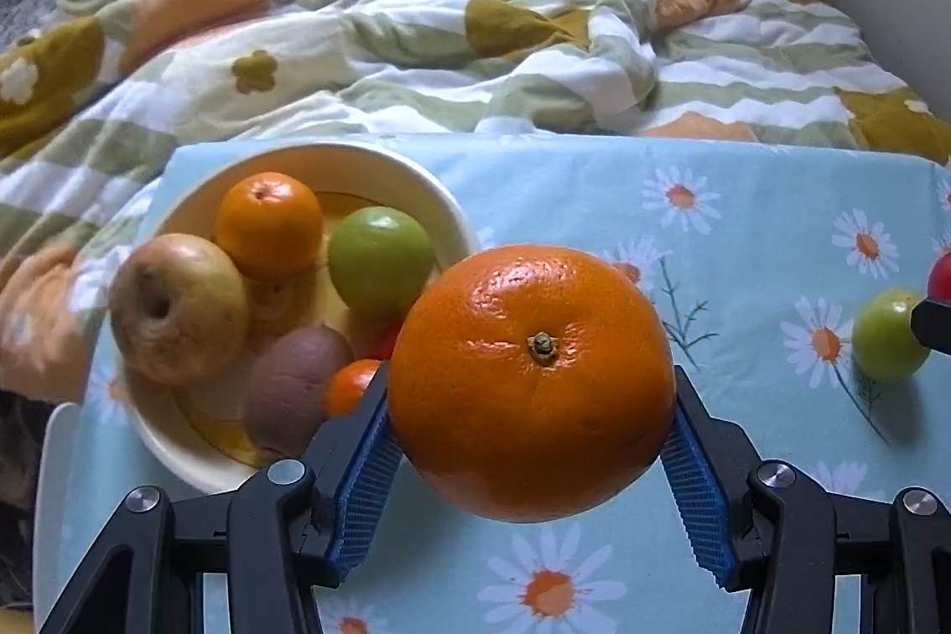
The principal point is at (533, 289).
> Roughly where is the kiwi relative to the camera, in cm? Use x right, y up, z forward for the axes and give x, y, z.
[-9.6, -5.9, 19.3]
> What is the camera-relative position of the pear, in cm, with the axes x right, y up, z forward?
[-15.2, -2.9, 18.4]
